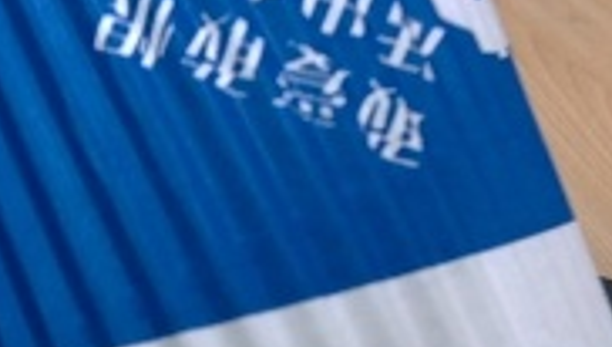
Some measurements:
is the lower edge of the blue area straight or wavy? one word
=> Straight
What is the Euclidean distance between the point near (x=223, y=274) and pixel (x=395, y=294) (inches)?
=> 0.5 in
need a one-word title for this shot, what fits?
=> Lettering
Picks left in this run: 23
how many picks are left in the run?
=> There are 23 picks left.
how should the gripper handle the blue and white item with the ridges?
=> Gently, don't crush the ridges
